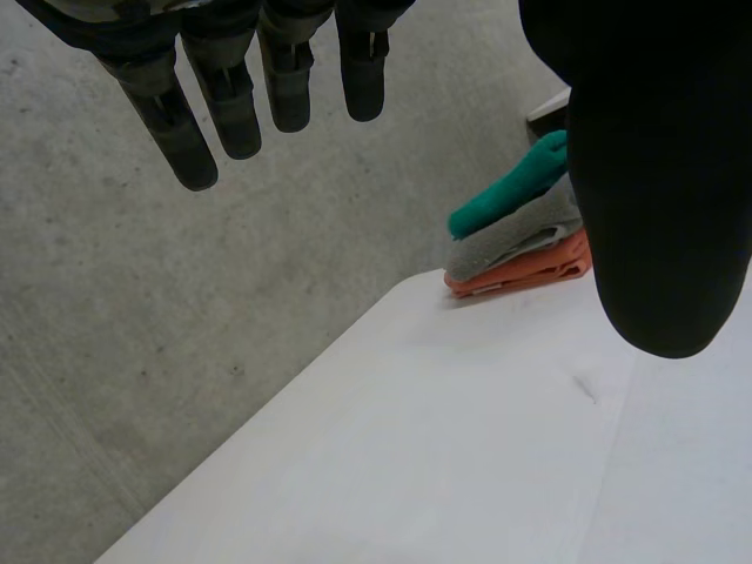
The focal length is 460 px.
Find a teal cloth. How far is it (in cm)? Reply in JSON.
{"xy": [542, 167], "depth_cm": 55.2}
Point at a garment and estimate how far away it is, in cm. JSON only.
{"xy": [546, 220], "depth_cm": 56.5}
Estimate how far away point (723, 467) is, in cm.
27.4
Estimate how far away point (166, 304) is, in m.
0.663
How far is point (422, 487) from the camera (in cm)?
38.3
